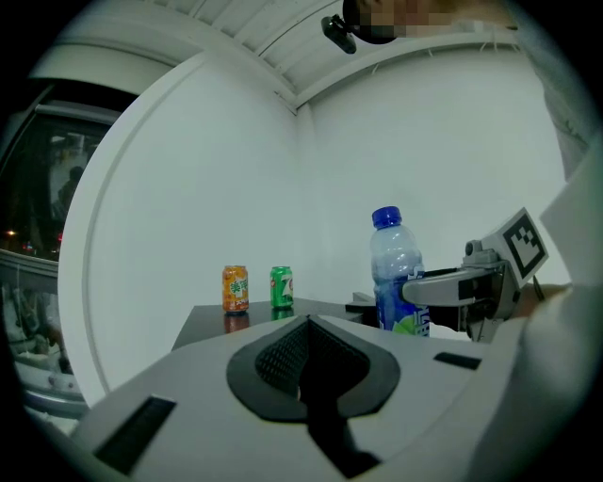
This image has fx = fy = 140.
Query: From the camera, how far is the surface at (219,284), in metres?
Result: 0.461 m
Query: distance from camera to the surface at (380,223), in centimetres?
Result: 18.1 cm
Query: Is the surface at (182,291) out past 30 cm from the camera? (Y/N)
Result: Y
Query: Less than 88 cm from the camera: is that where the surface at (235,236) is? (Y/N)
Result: Y
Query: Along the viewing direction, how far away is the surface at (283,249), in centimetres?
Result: 73.6 cm
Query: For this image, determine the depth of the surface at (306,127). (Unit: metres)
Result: 1.016 m
